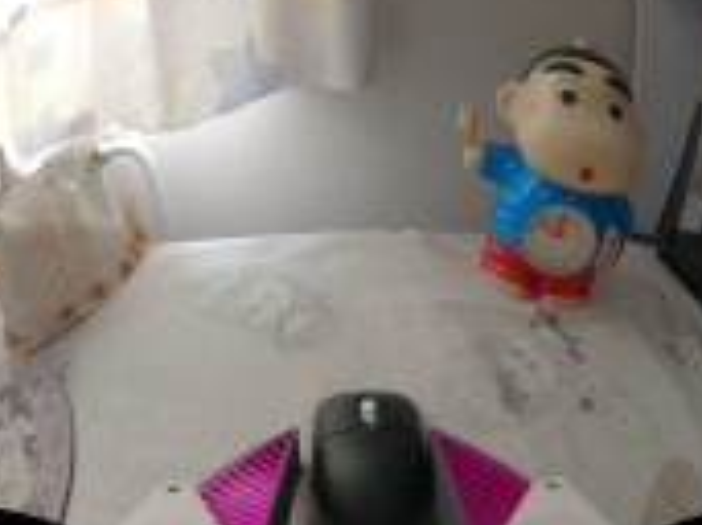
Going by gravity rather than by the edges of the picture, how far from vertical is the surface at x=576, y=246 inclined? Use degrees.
approx. 1°
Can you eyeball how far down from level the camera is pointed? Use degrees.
approx. 36°
